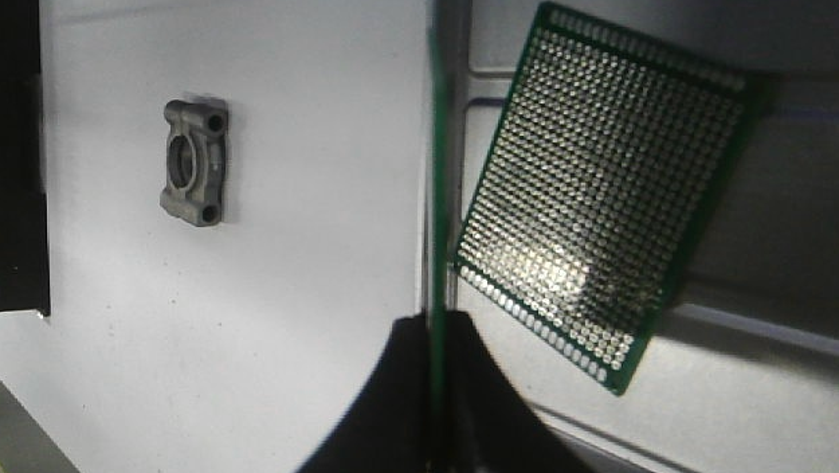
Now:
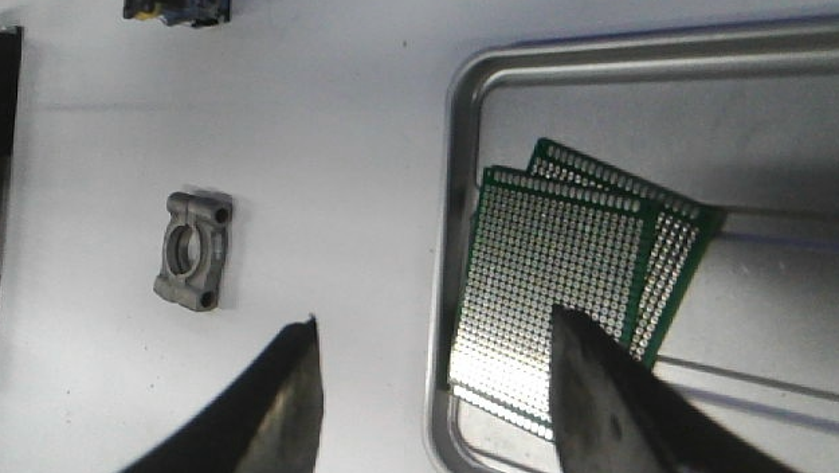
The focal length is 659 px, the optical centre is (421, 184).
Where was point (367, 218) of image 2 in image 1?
[357, 118]
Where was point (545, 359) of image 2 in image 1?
[550, 277]
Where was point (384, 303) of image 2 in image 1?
[379, 214]
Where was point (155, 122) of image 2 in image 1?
[153, 26]
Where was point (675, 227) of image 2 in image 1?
[712, 105]
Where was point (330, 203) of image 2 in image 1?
[320, 103]
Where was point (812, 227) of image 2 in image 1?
out of view
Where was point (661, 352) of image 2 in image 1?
[692, 268]
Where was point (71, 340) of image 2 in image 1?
[105, 257]
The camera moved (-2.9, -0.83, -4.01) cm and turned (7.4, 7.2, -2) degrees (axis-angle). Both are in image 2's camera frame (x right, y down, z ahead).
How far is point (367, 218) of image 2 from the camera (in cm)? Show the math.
In image 1: (357, 118)
Lens distortion: small
With the camera's turn undone = (357, 118) rotated by (-7.4, -7.2, 2) degrees = (273, 199)
Shift in x = 273 - 367 = -94 px
Pixels from centre = 273 - 421 = -148 px
Depth = (focal length * move right - pixels from centre * move ahead) / shift = (659 * (-2.9) - (-148) * (-4.01)) / (-94) = (-1911.1 - 593.48) / (-94) = -2504.58 / (-94) = 26.6 cm
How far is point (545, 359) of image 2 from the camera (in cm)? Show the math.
In image 1: (550, 277)
Lens distortion: small
With the camera's turn undone = (550, 277) rotated by (-7.4, -7.2, 2) degrees = (463, 367)
Shift in x = 463 - 545 = -82 px
Pixels from centre = 463 - 421 = 42 px
Depth = (focal length * move right - pixels from centre * move ahead) / shift = (659 * (-2.9) - 42 * (-4.01)) / (-82) = (-1911.1 - (-168.42)) / (-82) = -1742.68 / (-82) = 21.3 cm
